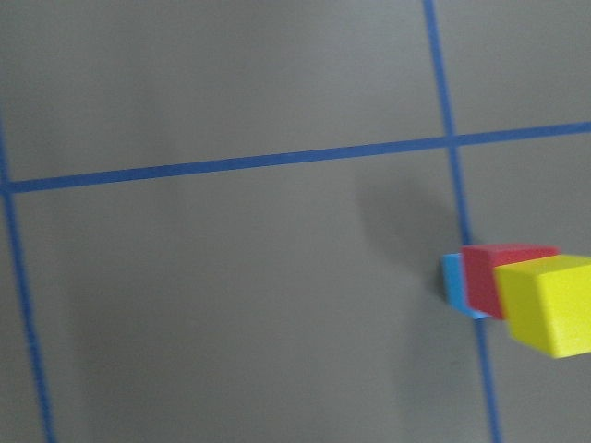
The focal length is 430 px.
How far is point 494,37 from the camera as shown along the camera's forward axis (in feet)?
1.30

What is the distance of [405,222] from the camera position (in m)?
0.39

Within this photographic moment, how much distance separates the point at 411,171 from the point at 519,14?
17.7 centimetres

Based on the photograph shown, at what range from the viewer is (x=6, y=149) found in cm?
38.8

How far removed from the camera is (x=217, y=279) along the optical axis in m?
0.39

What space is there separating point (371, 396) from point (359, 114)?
258 mm

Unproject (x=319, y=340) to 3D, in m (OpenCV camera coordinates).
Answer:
(0.022, 0.107, 0.392)

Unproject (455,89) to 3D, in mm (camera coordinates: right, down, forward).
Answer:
(148, -124, 395)

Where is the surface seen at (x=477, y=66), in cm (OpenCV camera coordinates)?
(16.8, -14.5, 39.5)

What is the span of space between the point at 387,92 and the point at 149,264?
0.882 ft

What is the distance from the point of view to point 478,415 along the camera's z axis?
39.3cm

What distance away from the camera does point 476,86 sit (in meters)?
0.40

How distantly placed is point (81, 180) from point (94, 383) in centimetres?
18.5

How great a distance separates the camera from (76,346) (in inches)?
15.32

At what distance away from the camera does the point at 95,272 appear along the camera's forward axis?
390 millimetres

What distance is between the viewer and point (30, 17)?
0.39 meters

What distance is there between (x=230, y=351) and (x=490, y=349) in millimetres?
239

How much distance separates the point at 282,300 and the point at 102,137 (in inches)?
8.68
